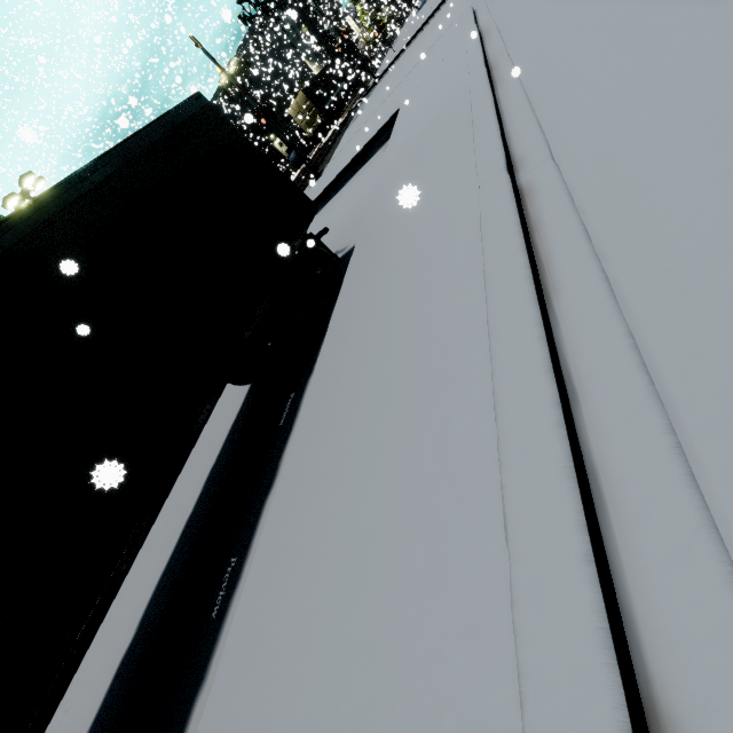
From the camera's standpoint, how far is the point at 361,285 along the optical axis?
208 inches

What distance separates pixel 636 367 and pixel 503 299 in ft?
3.36

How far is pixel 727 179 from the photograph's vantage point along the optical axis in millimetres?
2307

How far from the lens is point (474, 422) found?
2352 millimetres

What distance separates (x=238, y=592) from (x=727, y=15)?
23.7 feet

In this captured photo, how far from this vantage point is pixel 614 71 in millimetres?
4027

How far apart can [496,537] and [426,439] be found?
85 centimetres

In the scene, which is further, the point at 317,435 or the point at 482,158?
the point at 482,158

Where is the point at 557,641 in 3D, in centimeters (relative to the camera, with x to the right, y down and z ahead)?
(73, 106, 141)

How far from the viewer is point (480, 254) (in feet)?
11.2

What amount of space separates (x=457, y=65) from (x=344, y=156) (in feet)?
25.4

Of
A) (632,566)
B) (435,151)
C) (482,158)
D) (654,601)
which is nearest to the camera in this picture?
(654,601)

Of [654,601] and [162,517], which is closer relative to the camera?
[654,601]

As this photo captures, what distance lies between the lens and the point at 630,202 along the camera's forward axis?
278cm

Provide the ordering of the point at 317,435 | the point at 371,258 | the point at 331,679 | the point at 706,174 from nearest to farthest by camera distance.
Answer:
the point at 331,679, the point at 706,174, the point at 317,435, the point at 371,258

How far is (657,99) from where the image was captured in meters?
3.21

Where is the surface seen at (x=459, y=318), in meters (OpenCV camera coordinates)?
(0.78, -0.40, 3.08)

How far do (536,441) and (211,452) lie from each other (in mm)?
7276

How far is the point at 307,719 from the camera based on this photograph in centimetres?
203

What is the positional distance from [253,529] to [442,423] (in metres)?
3.27

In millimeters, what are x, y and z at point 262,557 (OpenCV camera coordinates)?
(-920, 1693, 3254)

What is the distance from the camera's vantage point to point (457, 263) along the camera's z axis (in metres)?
3.62

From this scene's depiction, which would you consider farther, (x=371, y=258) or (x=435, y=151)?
(x=435, y=151)
